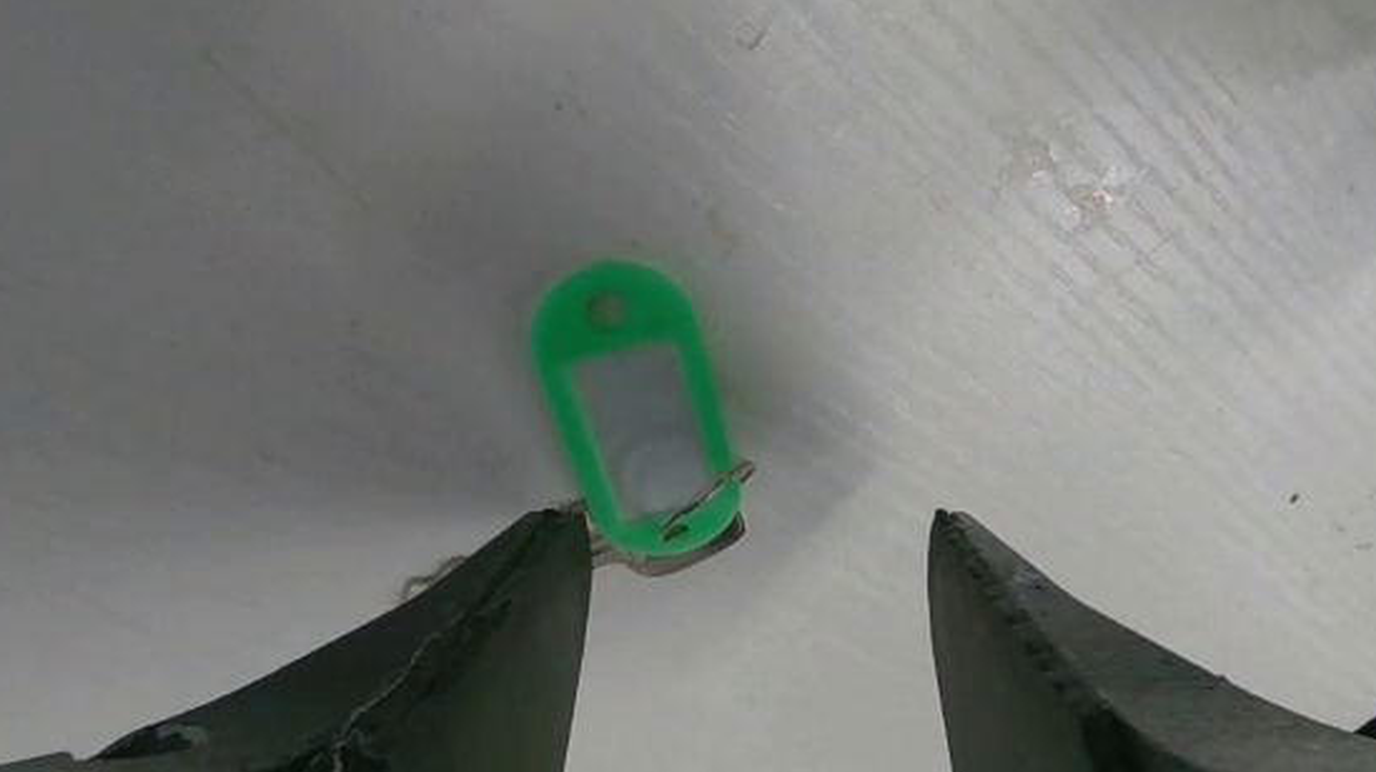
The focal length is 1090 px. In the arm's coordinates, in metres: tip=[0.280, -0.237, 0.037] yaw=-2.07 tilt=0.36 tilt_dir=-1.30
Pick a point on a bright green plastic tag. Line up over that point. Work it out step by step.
Bright green plastic tag: at (615, 309)
Where the gripper would land: (730, 469)
Gap right in the image ≈ -0.014 m
Gap up in the image ≈ 0.030 m
Image right, in the arm's axes = (cos(yaw), sin(yaw)) = (cos(-2.07), sin(-2.07)) = (-0.479, -0.878)
Image up, in the arm's axes = (-sin(yaw), cos(yaw)) = (0.878, -0.479)
Move = gap right × image right + gap up × image up = -0.014 × (-0.479, -0.878) + 0.030 × (0.878, -0.479) = (0.033, -0.002) m
Target = tip + move = (0.280, -0.237) + (0.033, -0.002) = (0.313, -0.239) m
Length of the move = √(0.033² + (-0.002)²) = 0.033 m
Already lined up (within 0.02 m)? 0.033 ≥ 0.02, so no
